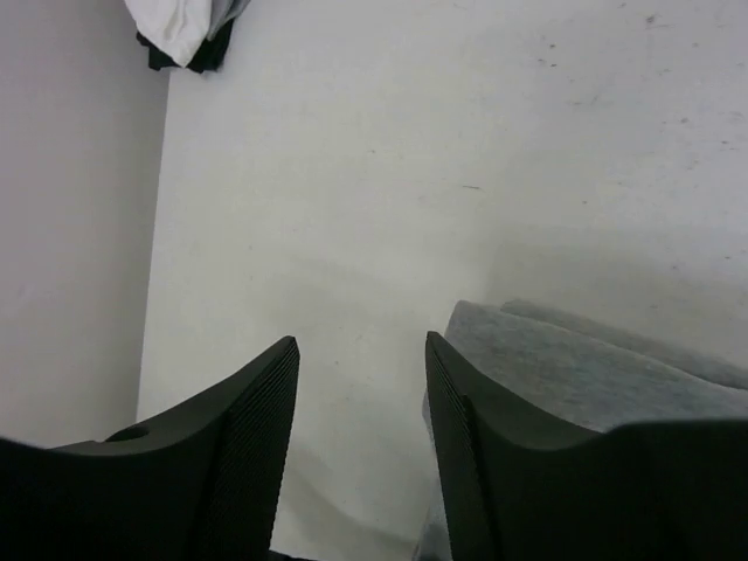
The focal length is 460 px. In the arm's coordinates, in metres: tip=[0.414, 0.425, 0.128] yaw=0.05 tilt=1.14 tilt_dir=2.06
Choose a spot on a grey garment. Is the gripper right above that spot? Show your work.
Grey garment: pixel (601, 376)
Going straight down, the gripper lands at: (479, 337)
Gap right in the image ≈ 0.049 m
Gap up in the image ≈ -0.014 m
Image right, in the arm's axes = (cos(yaw), sin(yaw)) = (cos(0.05), sin(0.05)) = (0.999, 0.050)
Image up, in the arm's axes = (-sin(yaw), cos(yaw)) = (-0.050, 0.999)
Move = gap right * image right + gap up * image up = 0.049 * (0.999, 0.050) + (-0.014) * (-0.050, 0.999) = (0.050, -0.012) m
Target = tip + move = (0.414, 0.425) + (0.050, -0.012) = (0.464, 0.413) m
Distance to move = sqrt(0.050^2 + (-0.012)^2) = 0.051 m
Lined up (within 0.02 m)? 0.051 >= 0.02, so no
